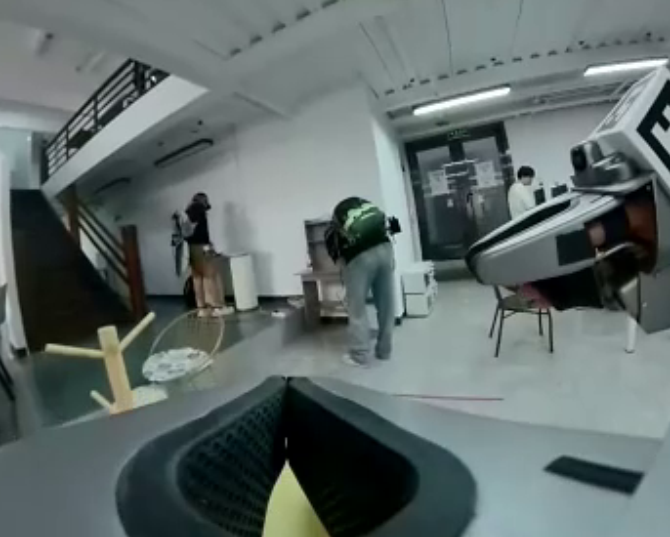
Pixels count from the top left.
The picture puts the point at (254,86) at a depth of 2.63 metres.
The distance from the camera to the point at (272,225) is 3.70 metres.
The extra depth of the point at (381,272) over the point at (77,409) is 1.07 metres.
The distance from the camera to the point at (319,96) is 3.18 metres.
In the real scene, the point at (254,86) and the point at (381,272) are separated by 2.26 metres, point to point.
The range from the camera to the point at (10,315) is 1.83 metres.
